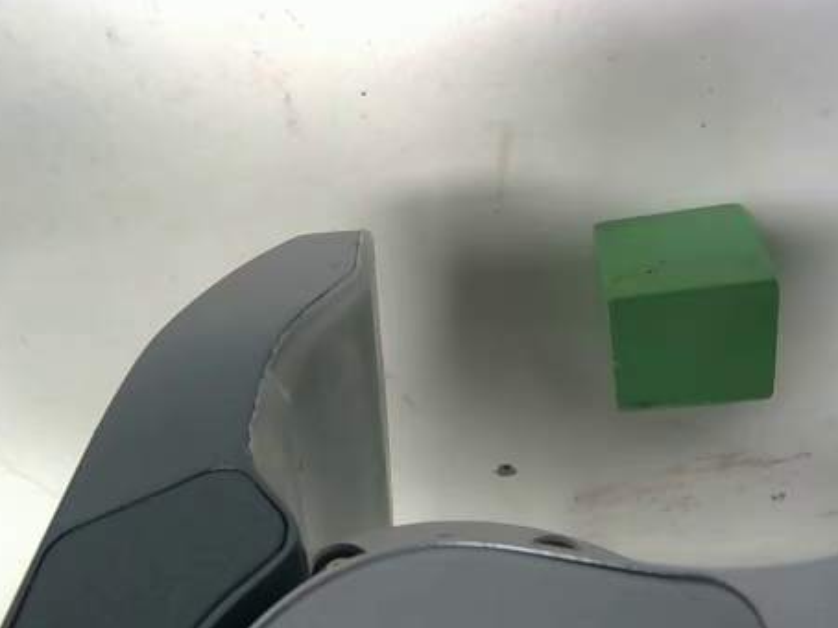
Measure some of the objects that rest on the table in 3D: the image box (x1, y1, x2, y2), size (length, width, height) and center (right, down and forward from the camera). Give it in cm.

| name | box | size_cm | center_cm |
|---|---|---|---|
| green cube | [594, 205, 779, 408] | [4.1, 4.1, 3.9] | [7.3, -0.3, 20.8] |

